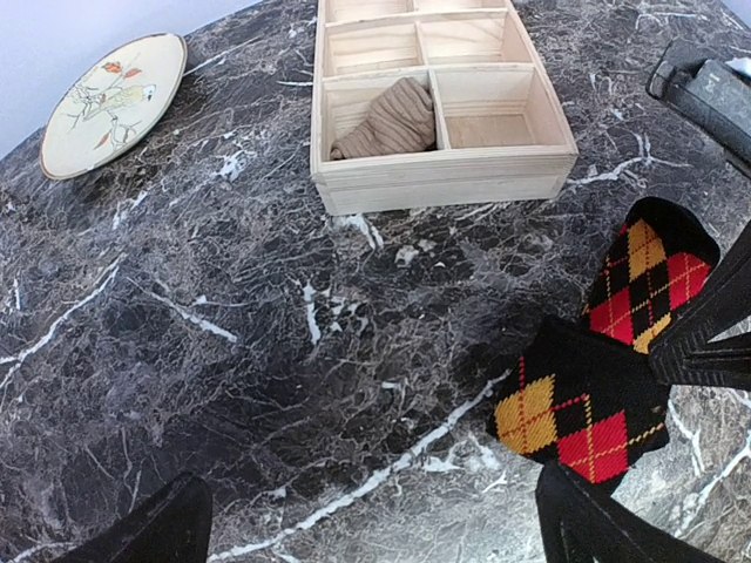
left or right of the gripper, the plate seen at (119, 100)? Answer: left
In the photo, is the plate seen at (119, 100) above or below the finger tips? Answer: above
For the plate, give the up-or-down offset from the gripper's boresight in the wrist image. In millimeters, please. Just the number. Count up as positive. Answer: 126
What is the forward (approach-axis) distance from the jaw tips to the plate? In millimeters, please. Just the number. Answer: 333
